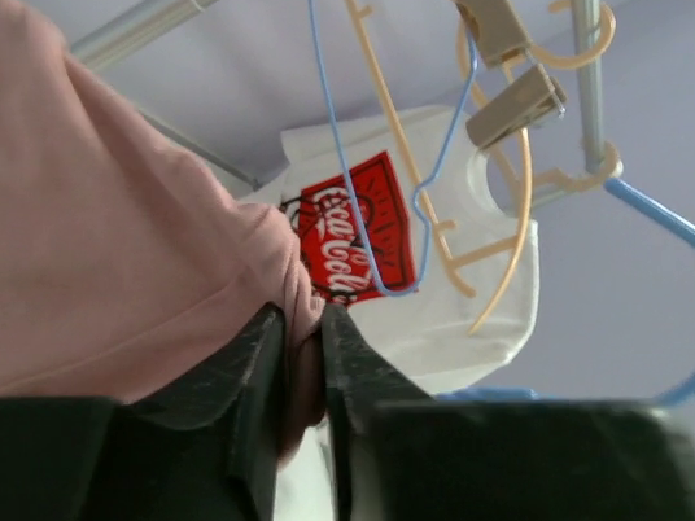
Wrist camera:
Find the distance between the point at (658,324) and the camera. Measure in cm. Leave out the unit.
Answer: 69.7
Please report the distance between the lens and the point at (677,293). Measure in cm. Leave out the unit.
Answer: 69.6
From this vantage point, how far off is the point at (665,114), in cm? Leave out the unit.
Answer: 74.5
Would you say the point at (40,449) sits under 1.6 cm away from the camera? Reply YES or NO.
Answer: NO
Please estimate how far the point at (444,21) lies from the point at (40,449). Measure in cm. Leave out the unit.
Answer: 78.6
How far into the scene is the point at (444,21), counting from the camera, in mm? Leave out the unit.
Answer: 717
